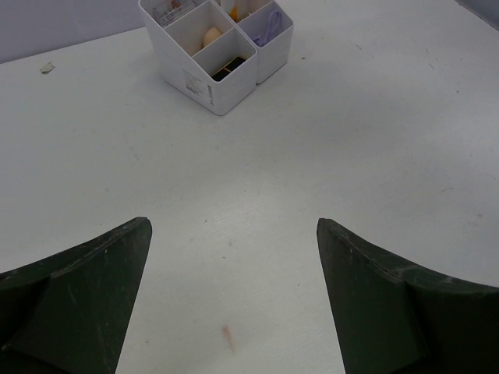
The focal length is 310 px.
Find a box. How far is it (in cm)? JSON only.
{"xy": [198, 78], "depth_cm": 44.4}
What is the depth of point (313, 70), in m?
0.542
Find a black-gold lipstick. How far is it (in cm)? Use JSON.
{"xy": [227, 66], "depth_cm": 47.8}
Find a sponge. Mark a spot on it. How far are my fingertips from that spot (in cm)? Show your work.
Where the fingertips would meet: pixel (232, 224), depth ≈ 14.9 cm
Sponge: pixel (211, 37), depth ≈ 47.5 cm
Forward = object depth - fingertip depth = 47.5 - 14.9 = 32.6 cm
Right of the fingertips ≈ -4.4 cm
Down from the fingertips ≈ -25.5 cm
Total distance = √(forward² + right² + down²) = √(32.6² + (-4.4)² + (-25.5)²) = 41.6 cm
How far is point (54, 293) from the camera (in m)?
0.078
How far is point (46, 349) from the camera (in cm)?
7.5
